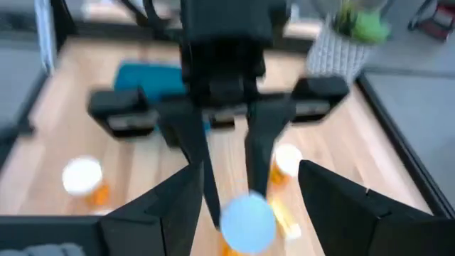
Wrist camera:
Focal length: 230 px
To get to the pale round cap @ [249, 223], which way along the depth axis does the white cap @ [82, 174] move, closer to the camera or farther from it?
closer
Taking the white cap @ [82, 174] as the fixed target, in which direction, right or left, must the pale round cap @ [249, 223] travel within the frame?
left
